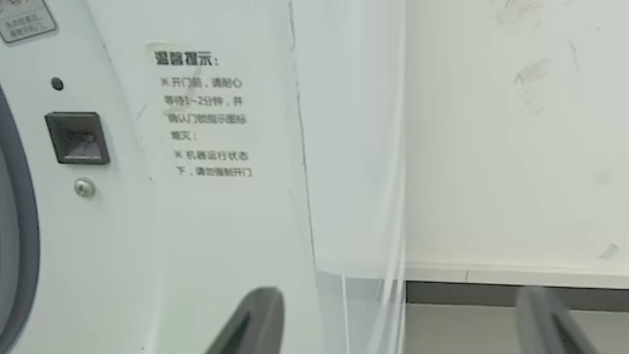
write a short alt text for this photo front of a white machine with a chinese notice
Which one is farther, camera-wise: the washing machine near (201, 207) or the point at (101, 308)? point at (101, 308)
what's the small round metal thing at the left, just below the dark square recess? a screw
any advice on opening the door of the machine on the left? wait 1-2 minutes until the lock light goes off, don't force it
